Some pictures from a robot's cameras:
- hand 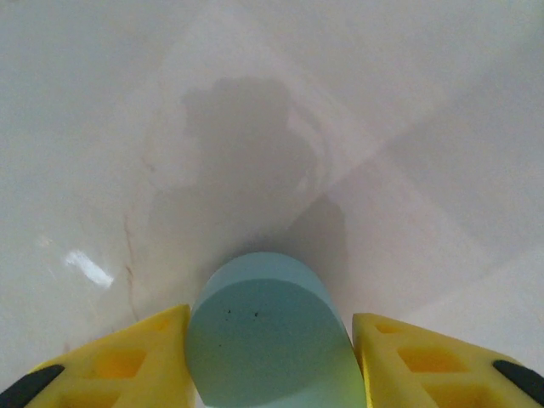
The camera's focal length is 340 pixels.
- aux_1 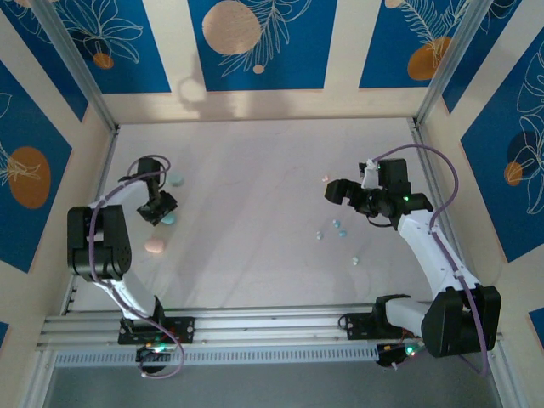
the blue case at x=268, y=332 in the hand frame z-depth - 77 mm.
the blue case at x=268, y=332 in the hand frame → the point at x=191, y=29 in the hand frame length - 80 mm.
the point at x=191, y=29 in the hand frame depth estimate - 89 mm.
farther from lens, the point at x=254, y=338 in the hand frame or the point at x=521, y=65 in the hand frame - The point at x=521, y=65 in the hand frame.
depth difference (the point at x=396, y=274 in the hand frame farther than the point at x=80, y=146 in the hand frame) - 21 mm.
